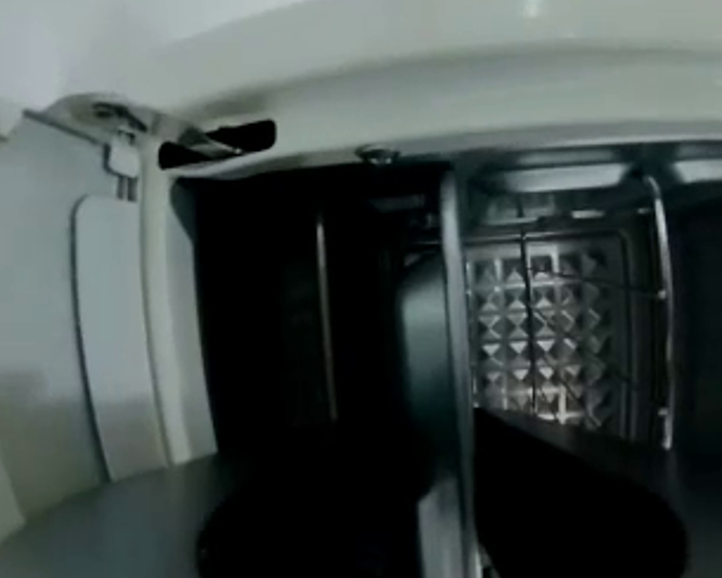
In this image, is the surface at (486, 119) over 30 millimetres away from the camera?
Yes.
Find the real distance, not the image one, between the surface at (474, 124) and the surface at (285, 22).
40 millimetres.
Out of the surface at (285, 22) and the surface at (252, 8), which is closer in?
The surface at (285, 22).
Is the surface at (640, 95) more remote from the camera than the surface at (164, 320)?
No.
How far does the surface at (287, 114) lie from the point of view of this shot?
71 millimetres.
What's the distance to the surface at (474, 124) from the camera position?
63 millimetres.
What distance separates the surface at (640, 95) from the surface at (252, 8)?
180 millimetres.
